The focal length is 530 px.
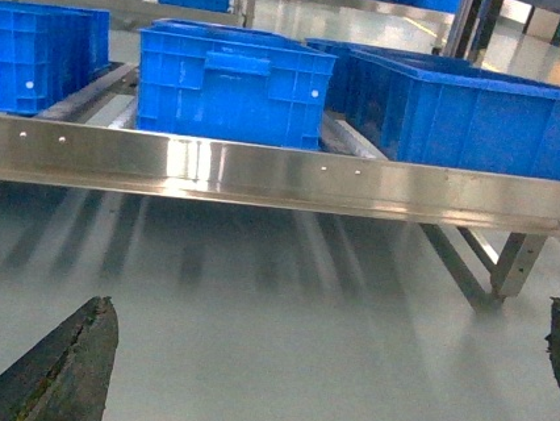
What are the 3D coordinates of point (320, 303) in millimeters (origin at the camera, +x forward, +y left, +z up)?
(1153, -87, -203)

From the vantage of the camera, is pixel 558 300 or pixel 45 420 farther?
pixel 558 300

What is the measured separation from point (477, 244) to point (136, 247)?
2.813 feet

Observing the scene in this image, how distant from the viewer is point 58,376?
0.074 metres

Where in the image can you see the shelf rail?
(225, 167)

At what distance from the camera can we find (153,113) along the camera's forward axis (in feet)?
2.868

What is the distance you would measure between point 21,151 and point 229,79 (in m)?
0.348

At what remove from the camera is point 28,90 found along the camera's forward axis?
86.7 centimetres

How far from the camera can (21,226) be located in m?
1.184

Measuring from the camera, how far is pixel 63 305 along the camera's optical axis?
96.3cm

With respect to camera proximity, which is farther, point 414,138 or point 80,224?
point 80,224

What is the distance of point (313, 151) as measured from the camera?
0.858 metres

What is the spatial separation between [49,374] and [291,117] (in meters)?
0.858

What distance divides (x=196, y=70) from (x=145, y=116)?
0.114 metres

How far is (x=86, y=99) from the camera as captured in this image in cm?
98.7

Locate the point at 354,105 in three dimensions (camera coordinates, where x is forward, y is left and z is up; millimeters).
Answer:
(1250, -173, 245)

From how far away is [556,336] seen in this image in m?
0.100

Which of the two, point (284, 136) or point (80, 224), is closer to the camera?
point (284, 136)

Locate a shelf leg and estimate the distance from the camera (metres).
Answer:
(513,266), 1.154 metres
